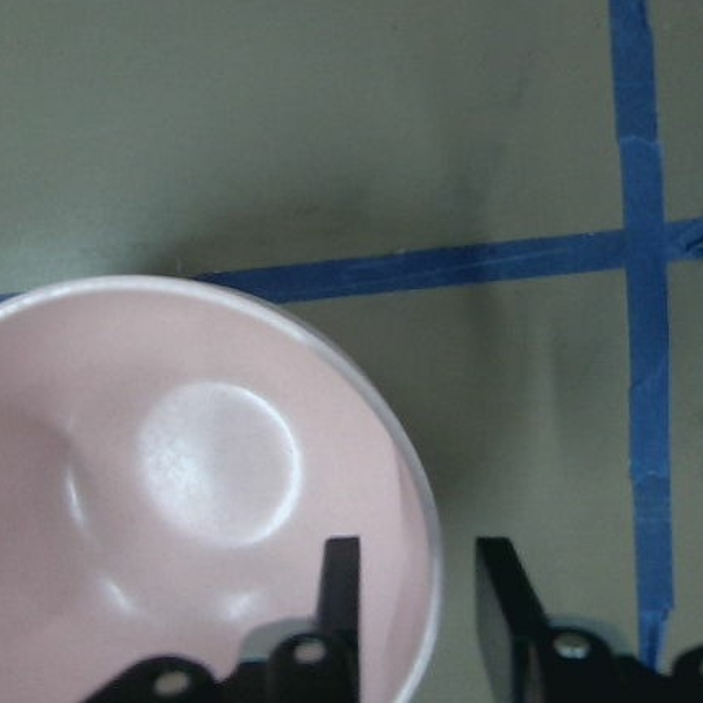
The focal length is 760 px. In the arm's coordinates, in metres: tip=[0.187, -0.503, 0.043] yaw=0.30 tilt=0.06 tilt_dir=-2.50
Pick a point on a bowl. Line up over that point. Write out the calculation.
Bowl: pixel (120, 465)
Going straight down, the gripper lands at: (417, 586)
Offset right in the picture ≈ -0.077 m
Offset up in the picture ≈ 0.015 m
Picture right, in the arm's axes = (cos(yaw), sin(yaw)) = (cos(0.30), sin(0.30)) = (0.955, 0.296)
Picture up, in the arm's axes = (-sin(yaw), cos(yaw)) = (-0.296, 0.955)
Move = offset right · picture right + offset up · picture up = -0.077 · (0.955, 0.296) + 0.015 · (-0.296, 0.955) = (-0.078, -0.008) m
Goal = tip + move = (0.187, -0.503) + (-0.078, -0.008) = (0.109, -0.511) m
Distance to move = √((-0.078)² + (-0.008)²) = 0.078 m
Lined up to begin with (within 0.02 m)? 0.078 ≥ 0.02, so no
